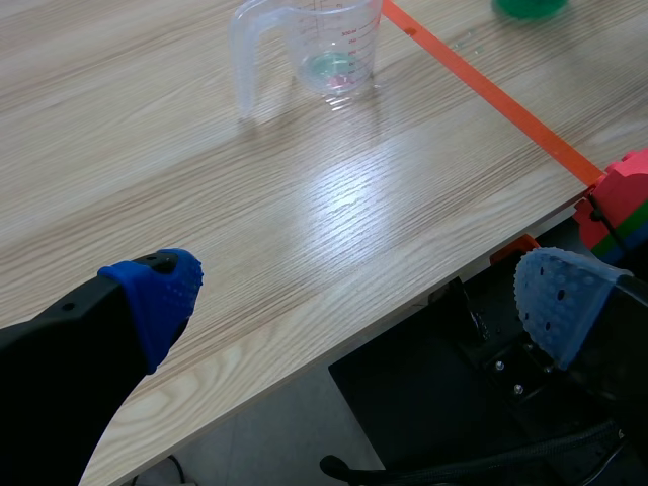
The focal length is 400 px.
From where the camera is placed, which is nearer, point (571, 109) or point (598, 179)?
point (598, 179)

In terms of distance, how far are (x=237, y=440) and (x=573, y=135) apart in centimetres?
88.6

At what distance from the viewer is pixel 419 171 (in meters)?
0.32

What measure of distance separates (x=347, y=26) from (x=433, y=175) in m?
0.13

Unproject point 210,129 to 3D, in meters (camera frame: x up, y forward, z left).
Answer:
(0.108, 0.351, 0.103)

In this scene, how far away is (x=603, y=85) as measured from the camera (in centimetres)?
34.5

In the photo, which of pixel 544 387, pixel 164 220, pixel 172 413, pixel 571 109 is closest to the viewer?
pixel 172 413

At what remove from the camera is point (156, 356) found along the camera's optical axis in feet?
0.31

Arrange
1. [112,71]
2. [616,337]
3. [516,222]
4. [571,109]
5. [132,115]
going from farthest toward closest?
[112,71] → [132,115] → [571,109] → [516,222] → [616,337]

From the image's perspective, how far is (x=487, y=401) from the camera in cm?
43.9

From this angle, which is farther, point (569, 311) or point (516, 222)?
point (516, 222)

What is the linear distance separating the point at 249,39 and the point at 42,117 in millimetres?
226

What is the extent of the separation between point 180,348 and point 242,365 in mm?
44

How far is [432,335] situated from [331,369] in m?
0.13

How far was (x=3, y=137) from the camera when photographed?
0.36m

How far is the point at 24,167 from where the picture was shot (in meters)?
0.34

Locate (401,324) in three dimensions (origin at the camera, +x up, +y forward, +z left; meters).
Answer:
(-0.090, 0.490, -0.092)

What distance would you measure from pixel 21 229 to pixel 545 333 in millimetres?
370

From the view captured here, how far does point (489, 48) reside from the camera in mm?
376

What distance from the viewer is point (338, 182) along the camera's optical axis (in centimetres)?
31.5

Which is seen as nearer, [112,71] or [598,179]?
[598,179]

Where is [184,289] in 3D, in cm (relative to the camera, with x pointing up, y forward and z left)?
(-0.9, 9.9, 3.5)

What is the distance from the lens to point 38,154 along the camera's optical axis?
35.2 cm
